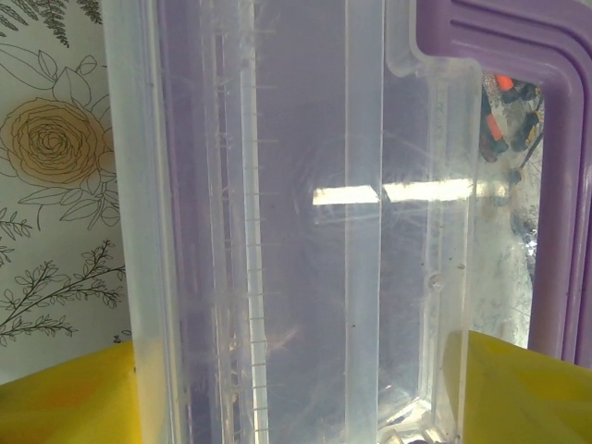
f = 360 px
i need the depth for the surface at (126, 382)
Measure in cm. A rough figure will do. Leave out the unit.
8

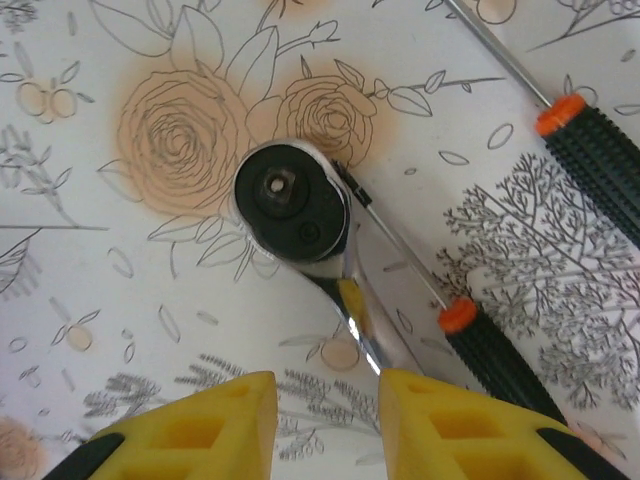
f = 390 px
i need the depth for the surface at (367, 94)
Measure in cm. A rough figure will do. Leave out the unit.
10

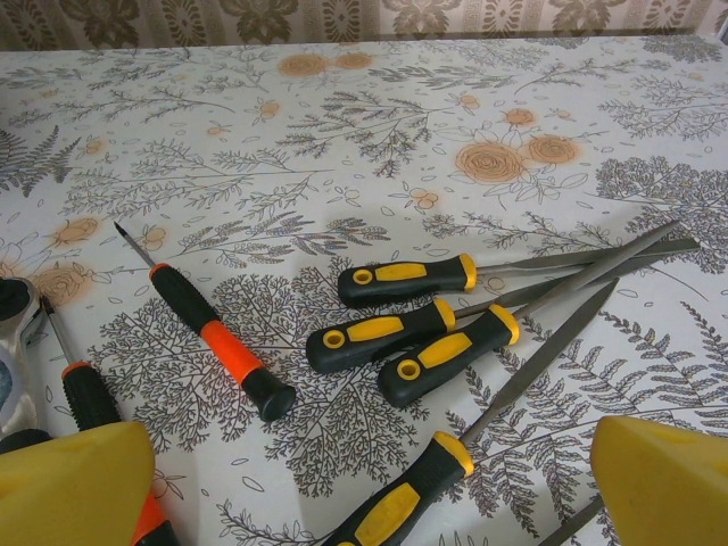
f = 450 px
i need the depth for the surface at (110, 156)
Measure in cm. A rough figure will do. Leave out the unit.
28

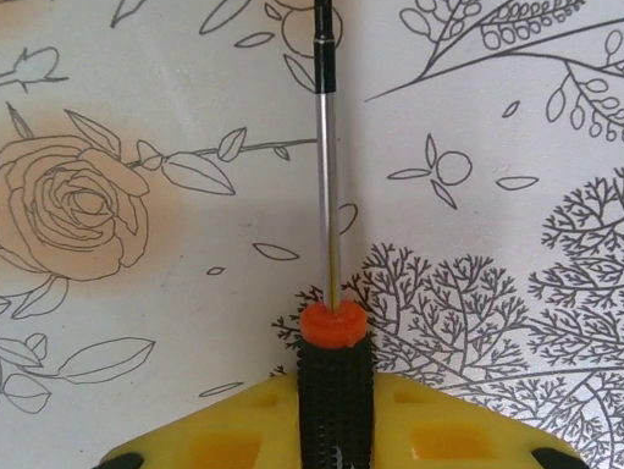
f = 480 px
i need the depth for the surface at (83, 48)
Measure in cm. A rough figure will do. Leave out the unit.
7

